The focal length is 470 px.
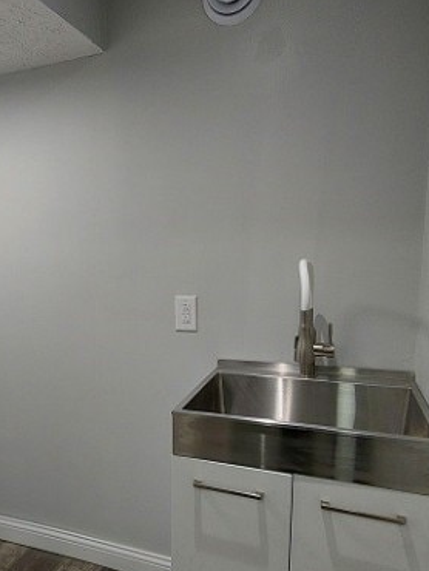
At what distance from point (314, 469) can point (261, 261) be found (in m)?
0.81

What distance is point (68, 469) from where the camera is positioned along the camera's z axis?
6.87 feet

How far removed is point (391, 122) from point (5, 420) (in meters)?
2.03

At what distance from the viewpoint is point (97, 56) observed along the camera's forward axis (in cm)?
192

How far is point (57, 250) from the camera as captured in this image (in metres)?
2.01

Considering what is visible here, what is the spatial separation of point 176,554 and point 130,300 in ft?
3.20

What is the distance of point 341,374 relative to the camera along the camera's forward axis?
1.76m

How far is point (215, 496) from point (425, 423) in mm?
616

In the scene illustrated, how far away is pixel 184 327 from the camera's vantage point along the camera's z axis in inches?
74.8

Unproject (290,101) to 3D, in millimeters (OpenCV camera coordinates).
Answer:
(243, -633, 1772)

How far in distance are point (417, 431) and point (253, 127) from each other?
1.14 meters

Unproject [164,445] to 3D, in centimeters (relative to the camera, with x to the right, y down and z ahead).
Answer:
(-22, 68, 196)

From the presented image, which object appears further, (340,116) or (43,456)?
(43,456)

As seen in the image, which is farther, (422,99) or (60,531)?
(60,531)

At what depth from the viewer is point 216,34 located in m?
1.81

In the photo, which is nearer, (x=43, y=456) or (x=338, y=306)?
(x=338, y=306)

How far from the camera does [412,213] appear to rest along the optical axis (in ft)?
5.60

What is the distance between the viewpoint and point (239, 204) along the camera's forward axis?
183cm

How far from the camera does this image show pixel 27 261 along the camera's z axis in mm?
2056

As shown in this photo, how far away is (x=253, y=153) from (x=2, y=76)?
46.2 inches

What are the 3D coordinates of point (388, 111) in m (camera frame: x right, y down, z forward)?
(0.54, -0.55, 1.71)
